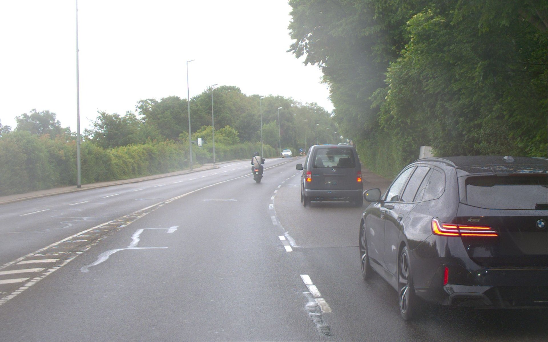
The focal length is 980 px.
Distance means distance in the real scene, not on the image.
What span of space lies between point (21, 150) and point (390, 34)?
17544mm

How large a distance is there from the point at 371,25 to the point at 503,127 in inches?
882

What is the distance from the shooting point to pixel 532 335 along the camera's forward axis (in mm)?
7436

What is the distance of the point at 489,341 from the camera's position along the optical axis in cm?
751

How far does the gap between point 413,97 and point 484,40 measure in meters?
9.06

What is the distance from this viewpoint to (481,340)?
24.6ft

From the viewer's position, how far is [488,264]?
744 cm

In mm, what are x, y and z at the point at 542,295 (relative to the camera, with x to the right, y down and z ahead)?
(2054, 966, 7434)

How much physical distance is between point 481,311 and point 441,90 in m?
21.3

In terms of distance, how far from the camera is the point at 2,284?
36.9 ft

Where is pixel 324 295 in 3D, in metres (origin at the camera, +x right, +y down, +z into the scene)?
(0.56, 1.35, 10.40)

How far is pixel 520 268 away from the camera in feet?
24.8

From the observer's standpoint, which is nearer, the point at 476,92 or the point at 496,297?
the point at 496,297

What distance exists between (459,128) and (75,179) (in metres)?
30.5

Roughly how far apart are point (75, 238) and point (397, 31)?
30486 millimetres

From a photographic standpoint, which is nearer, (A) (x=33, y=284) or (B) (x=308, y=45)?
(A) (x=33, y=284)

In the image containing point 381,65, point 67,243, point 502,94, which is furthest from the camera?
point 381,65

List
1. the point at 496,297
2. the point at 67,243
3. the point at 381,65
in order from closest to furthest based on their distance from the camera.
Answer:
the point at 496,297
the point at 67,243
the point at 381,65

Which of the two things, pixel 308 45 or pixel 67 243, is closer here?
pixel 67 243

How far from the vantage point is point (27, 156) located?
44422 mm

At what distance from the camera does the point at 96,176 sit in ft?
187

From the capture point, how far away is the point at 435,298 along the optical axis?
770 centimetres

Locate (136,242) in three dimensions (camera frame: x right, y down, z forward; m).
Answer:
(-2.25, 1.25, 16.29)
